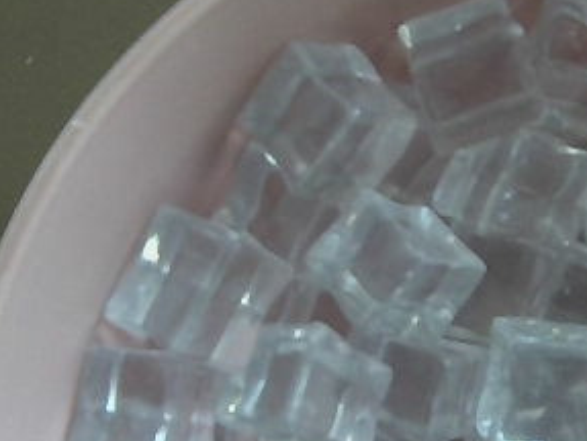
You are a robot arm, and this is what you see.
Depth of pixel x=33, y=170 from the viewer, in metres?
0.249 metres.
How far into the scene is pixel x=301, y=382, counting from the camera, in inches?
7.2 inches.
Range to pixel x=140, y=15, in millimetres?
248 millimetres.
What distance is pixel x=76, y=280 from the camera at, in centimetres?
16.5 centimetres.
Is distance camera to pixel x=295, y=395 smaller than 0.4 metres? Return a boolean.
True
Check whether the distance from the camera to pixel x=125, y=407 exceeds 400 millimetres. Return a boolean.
False
